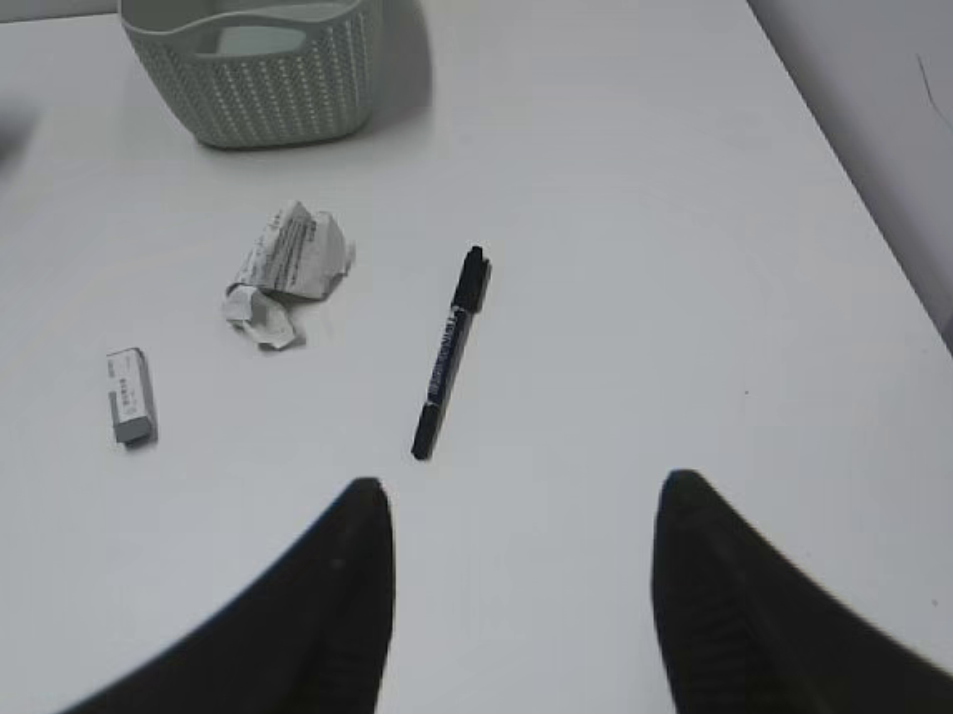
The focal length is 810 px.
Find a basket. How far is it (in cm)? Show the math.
Position in the image: (263, 74)
Edges: (148, 74), (376, 74)
Span in pixels = 376 - 148 = 228 px
Actual span ≈ 13.0 cm
Distance = focal length · actual span / span in pixels = 810 · 13.0 / 228 = 46.2 cm
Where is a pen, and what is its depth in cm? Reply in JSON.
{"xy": [474, 270], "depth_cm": 44.4}
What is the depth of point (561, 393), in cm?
40.5
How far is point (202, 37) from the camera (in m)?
0.463
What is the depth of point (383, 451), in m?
0.385
